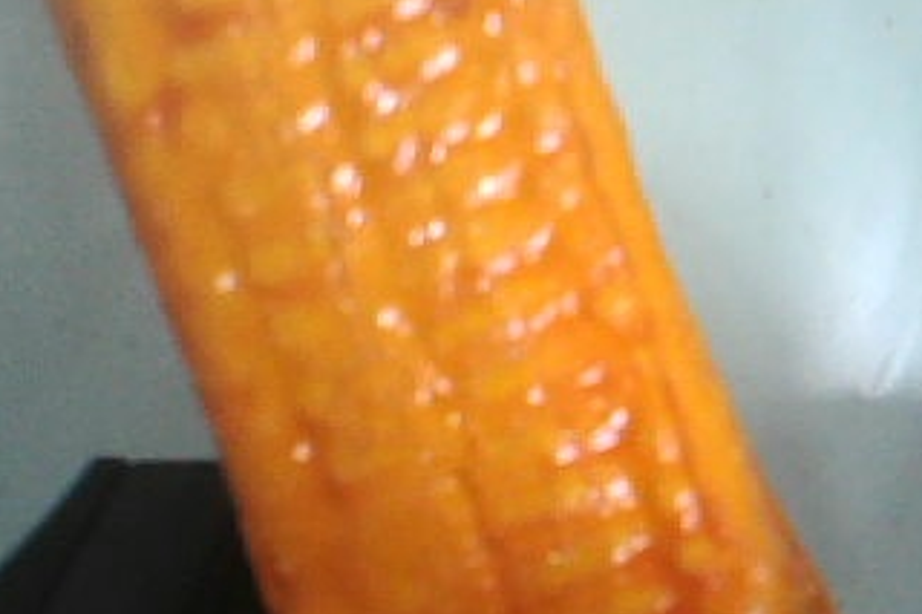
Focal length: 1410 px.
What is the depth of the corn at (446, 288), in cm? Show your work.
Physical size ≈ 3.2 cm
Opposite edges: (201, 388), (647, 208)
Size in pixels = √((647 - 201)² + (388 - 208)²) = 481 px
Depth = focal length × physical size / size in pixels = 1410 × 3.2 / 481 = 9.4 cm
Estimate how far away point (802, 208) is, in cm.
13.5
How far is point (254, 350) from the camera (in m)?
0.091
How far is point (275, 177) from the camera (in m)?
0.090
